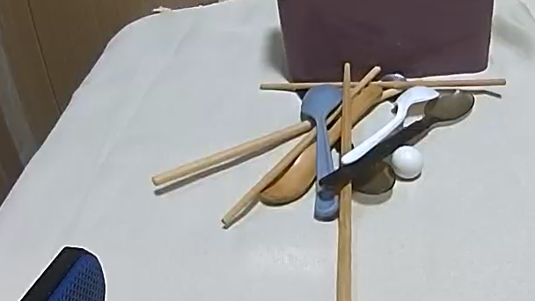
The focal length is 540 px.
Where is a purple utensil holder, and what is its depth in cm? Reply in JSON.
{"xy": [405, 6], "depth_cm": 43.6}
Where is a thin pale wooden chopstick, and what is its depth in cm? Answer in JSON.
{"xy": [267, 141], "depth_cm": 38.2}
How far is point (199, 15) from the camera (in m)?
0.62
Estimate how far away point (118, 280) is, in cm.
27.7
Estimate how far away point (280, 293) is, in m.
0.27
